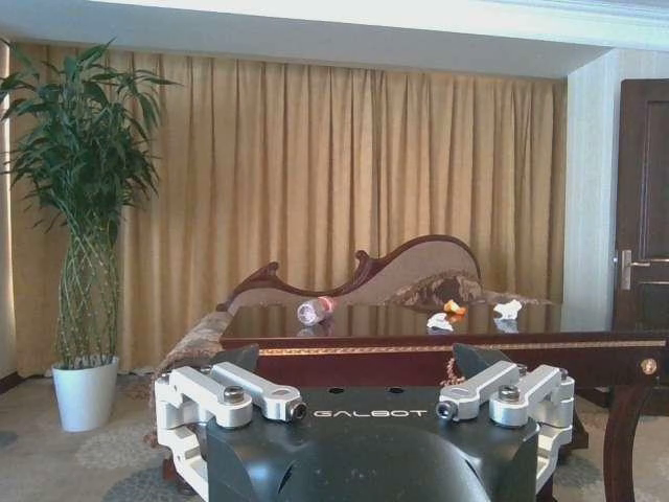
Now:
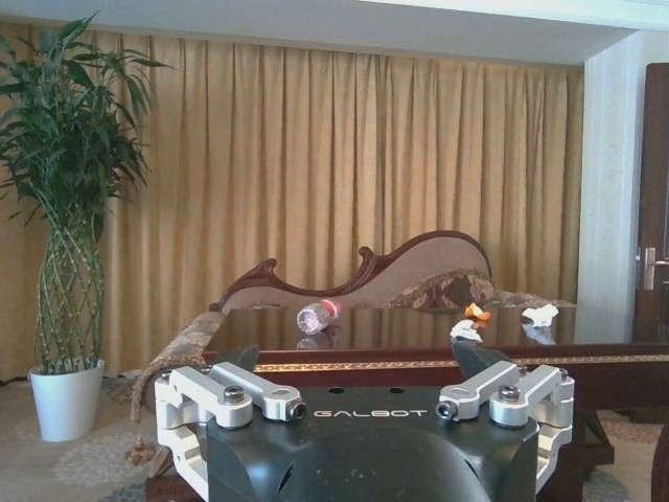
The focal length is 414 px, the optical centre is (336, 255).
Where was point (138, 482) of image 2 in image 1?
[154, 466]
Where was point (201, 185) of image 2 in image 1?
[207, 193]
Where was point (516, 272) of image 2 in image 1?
[506, 274]
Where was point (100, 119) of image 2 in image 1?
[116, 134]
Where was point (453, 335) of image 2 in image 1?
[429, 325]
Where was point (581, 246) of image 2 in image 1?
[566, 249]
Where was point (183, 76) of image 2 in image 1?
[190, 92]
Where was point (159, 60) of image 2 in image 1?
[168, 77]
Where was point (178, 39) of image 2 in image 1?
[185, 57]
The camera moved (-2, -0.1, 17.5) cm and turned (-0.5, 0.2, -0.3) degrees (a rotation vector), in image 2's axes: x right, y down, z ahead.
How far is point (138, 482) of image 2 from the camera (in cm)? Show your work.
Same point in image 1: (154, 466)
Lens distortion: small
Corrected for the turn = (154, 466) rotated by (0.5, -0.2, 0.3) degrees = (152, 461)
Parallax in y = 461 − 482 = -21 px
Pixels from centre = 461 − 255 = 206 px
Depth = (focal length × move down − pixels from centre × move ahead) ÷ parallax = (414 × (-0.1) − 206 × 17.5) ÷ (-21) = (-41.4 − 3605) ÷ (-21) = -3646.4 ÷ (-21) = 173.6 cm
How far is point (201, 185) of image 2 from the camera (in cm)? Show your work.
Same point in image 1: (207, 193)
Lens distortion: small
Corrected for the turn = (207, 193) rotated by (0.5, -0.2, 0.3) degrees = (206, 189)
Parallax in x = 206 − 201 = 5 px, too small to triangulate
Estimated depth ≈ 284.3 cm
